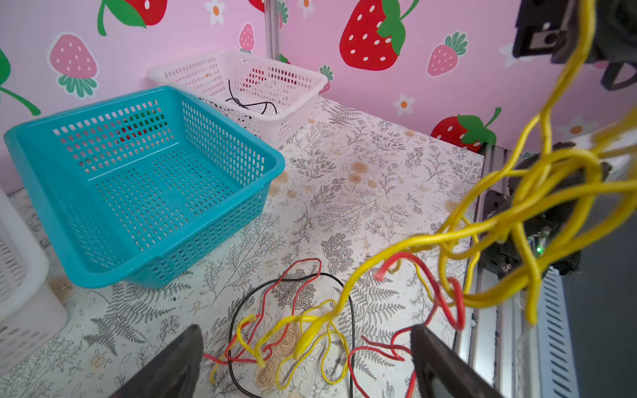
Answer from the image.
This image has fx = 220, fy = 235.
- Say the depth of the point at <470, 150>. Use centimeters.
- Close to 64.1 centimeters.
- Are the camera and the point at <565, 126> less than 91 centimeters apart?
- Yes.
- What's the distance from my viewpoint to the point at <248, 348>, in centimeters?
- Roughly 26.7 centimeters from the viewpoint.
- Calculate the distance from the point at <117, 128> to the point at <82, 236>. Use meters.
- About 0.259 meters.
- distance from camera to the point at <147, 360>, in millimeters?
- About 254 millimeters.
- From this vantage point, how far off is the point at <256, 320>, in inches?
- That's 11.4 inches.
